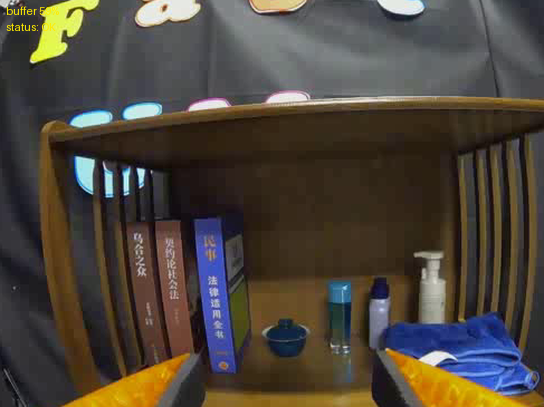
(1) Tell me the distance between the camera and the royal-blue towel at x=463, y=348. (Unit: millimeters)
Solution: 365mm
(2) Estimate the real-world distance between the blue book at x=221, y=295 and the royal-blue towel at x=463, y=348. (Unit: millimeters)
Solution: 334mm
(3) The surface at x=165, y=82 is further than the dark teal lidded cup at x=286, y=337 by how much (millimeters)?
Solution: 443mm
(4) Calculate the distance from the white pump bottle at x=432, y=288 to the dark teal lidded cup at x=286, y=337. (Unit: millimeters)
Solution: 256mm
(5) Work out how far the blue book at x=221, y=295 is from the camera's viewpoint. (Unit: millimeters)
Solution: 498mm
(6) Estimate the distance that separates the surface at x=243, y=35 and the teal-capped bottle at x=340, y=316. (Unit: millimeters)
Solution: 923mm
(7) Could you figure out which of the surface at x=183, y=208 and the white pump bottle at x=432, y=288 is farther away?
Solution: the surface at x=183, y=208
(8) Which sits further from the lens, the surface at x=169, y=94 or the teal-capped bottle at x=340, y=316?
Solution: the surface at x=169, y=94
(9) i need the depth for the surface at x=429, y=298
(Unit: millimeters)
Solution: 550mm
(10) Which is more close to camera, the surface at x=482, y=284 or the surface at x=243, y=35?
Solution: the surface at x=482, y=284
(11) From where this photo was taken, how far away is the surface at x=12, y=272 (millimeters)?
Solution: 987mm
